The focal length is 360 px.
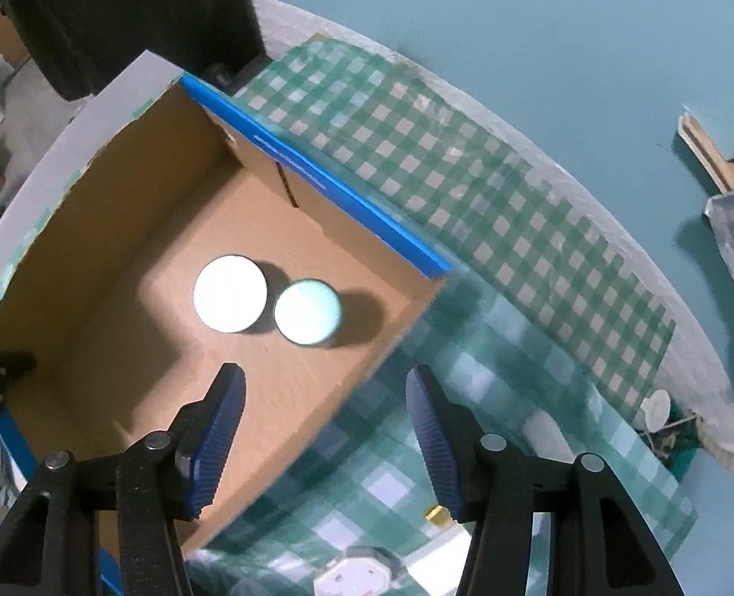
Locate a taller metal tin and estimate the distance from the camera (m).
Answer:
[308,312], 0.221 m

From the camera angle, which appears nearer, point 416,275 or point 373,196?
point 416,275

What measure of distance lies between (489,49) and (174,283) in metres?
0.634

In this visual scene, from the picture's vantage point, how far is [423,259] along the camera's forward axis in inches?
7.32

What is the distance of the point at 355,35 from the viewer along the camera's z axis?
2.229 ft

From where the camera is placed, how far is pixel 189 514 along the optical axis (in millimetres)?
60

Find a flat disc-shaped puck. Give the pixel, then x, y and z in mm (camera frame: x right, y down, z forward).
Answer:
(230, 293), at (-102, -3, 254)

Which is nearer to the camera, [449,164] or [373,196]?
[373,196]

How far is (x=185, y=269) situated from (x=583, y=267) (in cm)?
73.0

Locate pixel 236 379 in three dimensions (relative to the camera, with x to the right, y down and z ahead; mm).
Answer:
(-40, 26, 103)

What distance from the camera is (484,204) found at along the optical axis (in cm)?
65.3

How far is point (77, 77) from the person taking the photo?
54.5cm

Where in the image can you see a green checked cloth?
(485,210)

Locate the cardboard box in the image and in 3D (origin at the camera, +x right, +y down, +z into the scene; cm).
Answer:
(120, 279), at (-23.1, -1.6, 27.9)

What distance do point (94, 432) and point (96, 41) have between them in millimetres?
806

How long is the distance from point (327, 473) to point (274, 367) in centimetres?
10.0

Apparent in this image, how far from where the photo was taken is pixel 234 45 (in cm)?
82.1

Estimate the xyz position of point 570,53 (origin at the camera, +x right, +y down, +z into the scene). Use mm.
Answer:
(339, -377, 399)

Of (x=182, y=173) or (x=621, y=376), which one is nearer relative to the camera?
(x=182, y=173)

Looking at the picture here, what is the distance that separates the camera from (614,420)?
0.281 m

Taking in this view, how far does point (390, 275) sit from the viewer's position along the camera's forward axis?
26.4 centimetres
